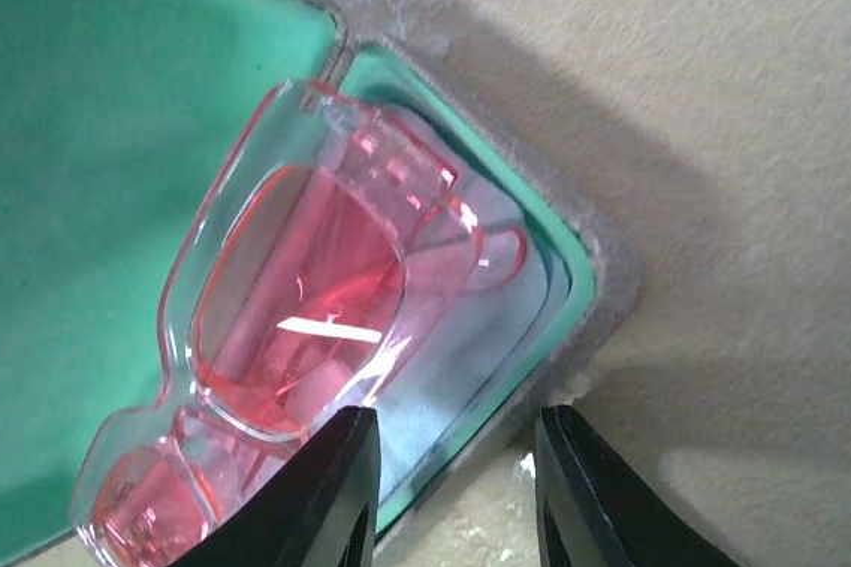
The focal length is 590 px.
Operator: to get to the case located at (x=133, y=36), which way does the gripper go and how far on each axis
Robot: 4.9 centimeters to the left, 6.0 centimeters up and 1.8 centimeters forward
